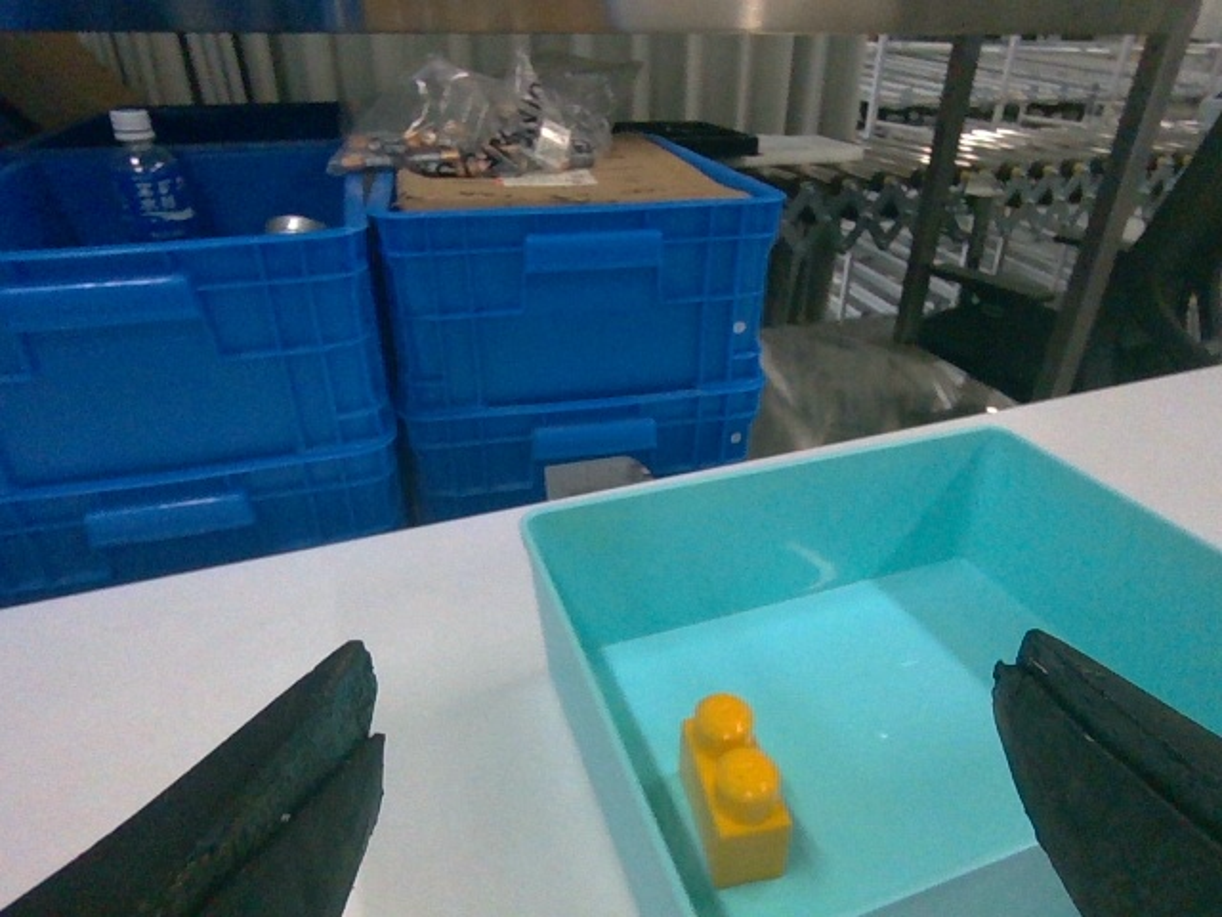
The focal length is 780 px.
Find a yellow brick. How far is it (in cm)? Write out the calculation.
Pixel: (739, 788)
Endpoints: (706, 696), (761, 879)
Span in the image = √((761 - 706)² + (879 - 696)²) = 191 px
Actual span ≈ 7.6 cm
Depth = focal length · actual span / span in the image = 780 · 7.6 / 191 = 31.0 cm
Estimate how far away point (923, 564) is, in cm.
51.4
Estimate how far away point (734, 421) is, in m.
0.686
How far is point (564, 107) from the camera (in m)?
0.762
